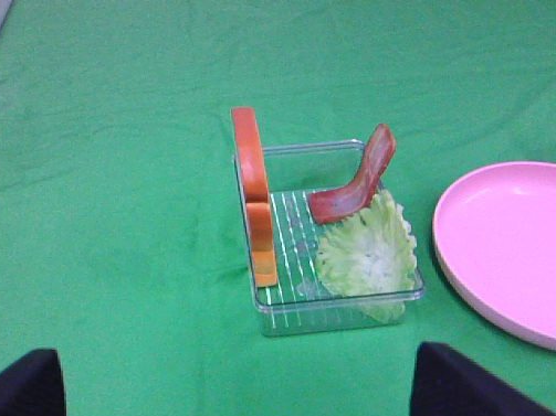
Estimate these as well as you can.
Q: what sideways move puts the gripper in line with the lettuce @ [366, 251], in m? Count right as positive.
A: 0.125
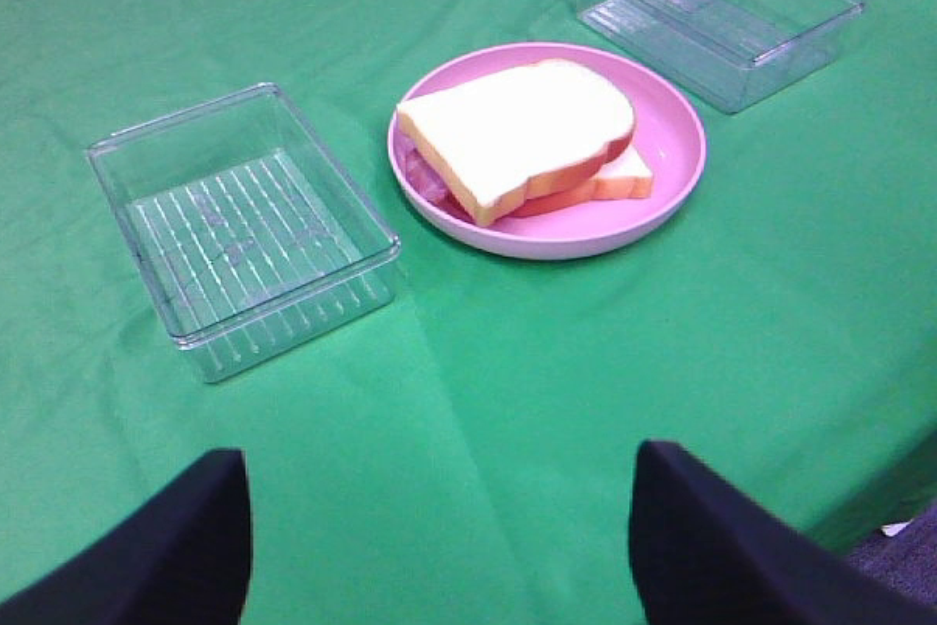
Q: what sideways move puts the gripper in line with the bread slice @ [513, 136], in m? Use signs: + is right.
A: 0.054
